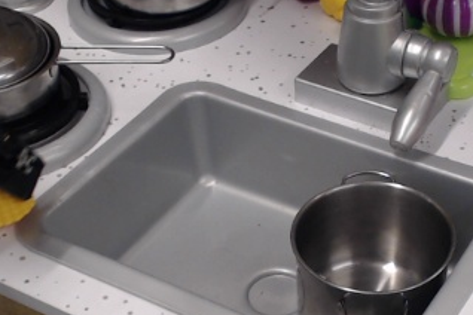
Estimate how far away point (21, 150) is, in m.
0.46
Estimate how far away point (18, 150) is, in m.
0.47
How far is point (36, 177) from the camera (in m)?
0.51
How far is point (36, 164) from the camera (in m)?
0.51
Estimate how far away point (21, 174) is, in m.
0.50
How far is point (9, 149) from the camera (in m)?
0.46
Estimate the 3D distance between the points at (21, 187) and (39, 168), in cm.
2.3
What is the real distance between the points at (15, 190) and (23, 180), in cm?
1.2
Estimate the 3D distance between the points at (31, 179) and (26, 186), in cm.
0.6
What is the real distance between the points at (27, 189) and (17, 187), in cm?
1.0
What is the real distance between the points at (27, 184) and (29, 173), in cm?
0.7
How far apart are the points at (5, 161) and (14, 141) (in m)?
0.02
